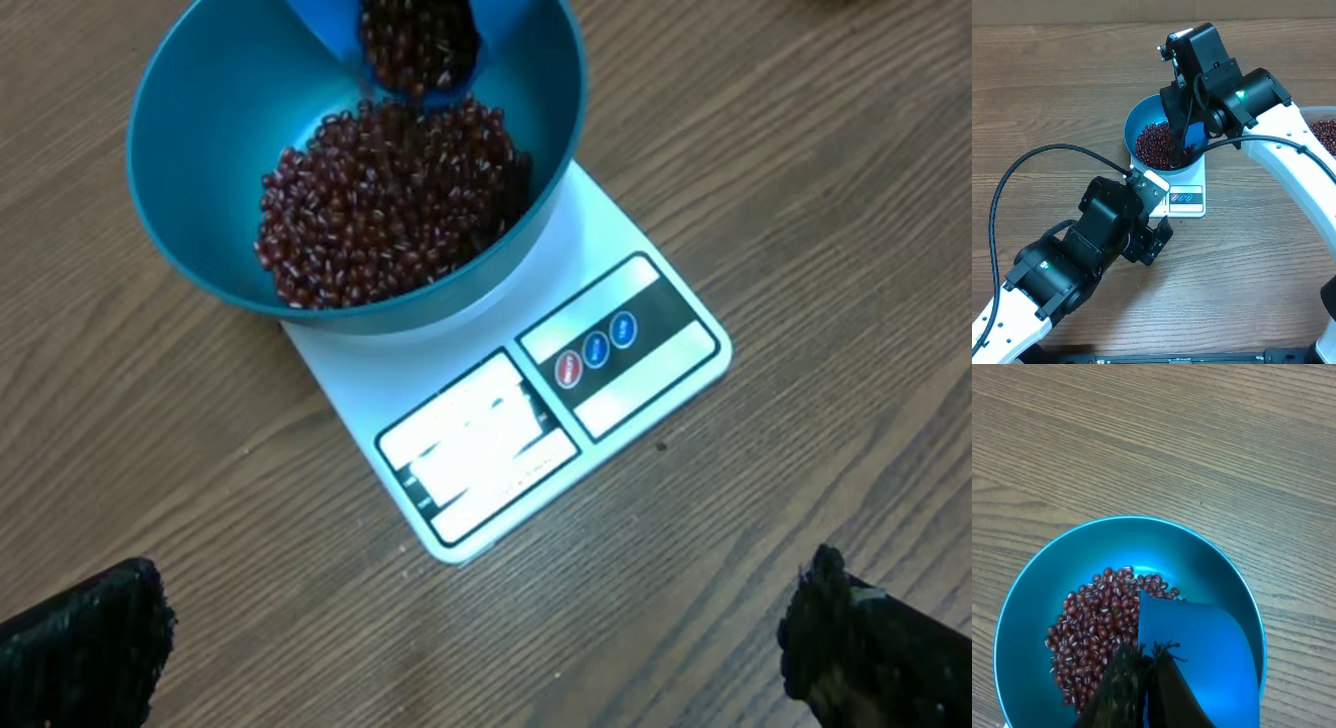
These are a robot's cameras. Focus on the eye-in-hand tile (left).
Prompt: Need to know: does aligning with the flat white square scale @ (450, 445) require a leftward move of the jaws? True or false?
Response: true

Prompt: How much reach is still needed along the approach axis to get level with the flat white square scale @ (450, 445)?
Response: It's 15.9 cm.

Prompt: to point at the small dark red-brown beans @ (389, 203) how must the gripper move in left right and up down
Response: 4.1 cm to the left and 1.4 cm up.

Prompt: How far ahead of the fingertips is the small dark red-brown beans @ (389, 203), measured along the gripper's pointing direction?
Response: Roughly 20.0 cm.

